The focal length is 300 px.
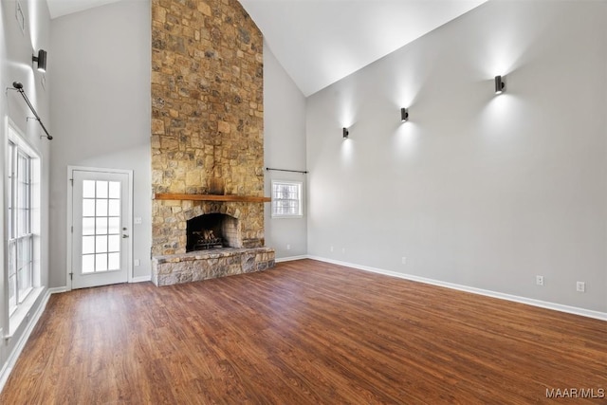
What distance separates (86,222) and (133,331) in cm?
276

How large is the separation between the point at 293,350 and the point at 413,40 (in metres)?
5.41

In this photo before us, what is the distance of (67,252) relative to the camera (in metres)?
4.88

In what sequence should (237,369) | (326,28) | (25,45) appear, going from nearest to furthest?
(237,369) < (25,45) < (326,28)

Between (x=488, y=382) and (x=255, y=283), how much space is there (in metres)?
3.82

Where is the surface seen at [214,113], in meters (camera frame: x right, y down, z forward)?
(-1.89, -1.90, 6.43)

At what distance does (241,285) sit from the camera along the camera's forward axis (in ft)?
17.1

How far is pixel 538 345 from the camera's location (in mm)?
2811

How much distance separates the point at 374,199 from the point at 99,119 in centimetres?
524

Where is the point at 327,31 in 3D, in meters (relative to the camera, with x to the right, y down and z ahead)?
(0.49, -3.45, 6.09)

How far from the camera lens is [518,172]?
410 cm

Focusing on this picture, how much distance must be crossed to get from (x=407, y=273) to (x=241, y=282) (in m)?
3.02

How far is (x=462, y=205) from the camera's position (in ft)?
15.5

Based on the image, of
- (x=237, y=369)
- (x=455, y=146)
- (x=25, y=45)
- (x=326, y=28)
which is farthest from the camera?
(x=326, y=28)

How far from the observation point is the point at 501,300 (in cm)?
418

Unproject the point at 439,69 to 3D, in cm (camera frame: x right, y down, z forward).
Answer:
(227, -221, 502)

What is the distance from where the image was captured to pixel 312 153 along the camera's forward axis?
25.3 ft

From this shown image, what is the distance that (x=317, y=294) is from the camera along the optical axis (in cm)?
458

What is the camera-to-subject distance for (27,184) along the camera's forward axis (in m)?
3.81

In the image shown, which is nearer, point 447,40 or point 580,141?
point 580,141

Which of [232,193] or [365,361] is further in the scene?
[232,193]

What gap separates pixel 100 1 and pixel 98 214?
3571 mm
